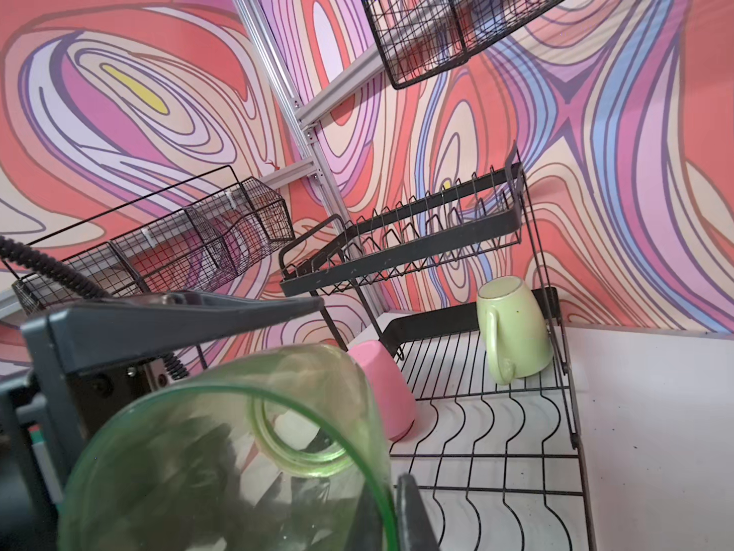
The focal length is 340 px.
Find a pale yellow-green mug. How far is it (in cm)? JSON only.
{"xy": [510, 313], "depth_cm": 40.5}
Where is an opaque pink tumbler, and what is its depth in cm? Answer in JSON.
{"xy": [389, 384], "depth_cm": 42.4}
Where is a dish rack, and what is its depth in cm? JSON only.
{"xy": [489, 451], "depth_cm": 36.1}
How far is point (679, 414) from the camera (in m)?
0.34
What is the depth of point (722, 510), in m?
0.26
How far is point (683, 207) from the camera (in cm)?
38.9
